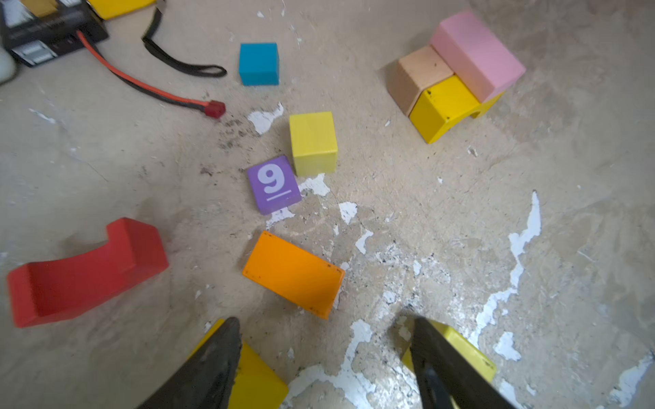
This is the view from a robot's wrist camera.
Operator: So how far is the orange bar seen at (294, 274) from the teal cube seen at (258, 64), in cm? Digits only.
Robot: 15.5
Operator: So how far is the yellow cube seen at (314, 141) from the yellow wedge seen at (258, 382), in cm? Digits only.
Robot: 13.0
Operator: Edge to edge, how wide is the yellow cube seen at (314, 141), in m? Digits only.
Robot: 0.029
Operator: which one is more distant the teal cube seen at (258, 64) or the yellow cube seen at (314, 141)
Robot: teal cube
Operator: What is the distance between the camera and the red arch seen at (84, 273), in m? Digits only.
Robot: 0.136
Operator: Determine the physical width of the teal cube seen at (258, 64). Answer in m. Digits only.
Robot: 0.032
